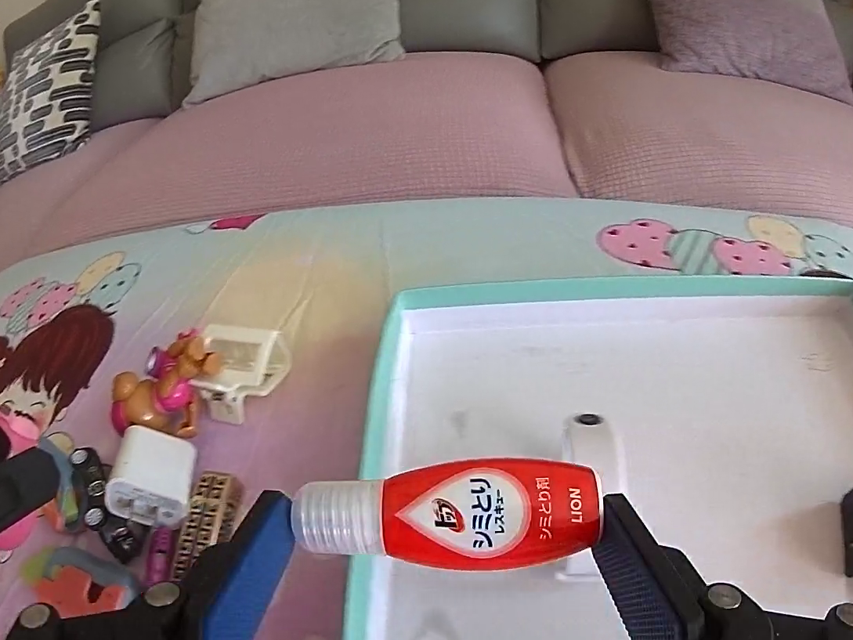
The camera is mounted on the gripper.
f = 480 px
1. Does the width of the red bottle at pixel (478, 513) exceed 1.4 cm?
Yes
